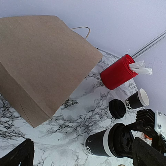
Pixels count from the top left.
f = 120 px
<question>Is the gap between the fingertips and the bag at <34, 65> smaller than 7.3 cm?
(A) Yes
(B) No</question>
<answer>(B) No</answer>
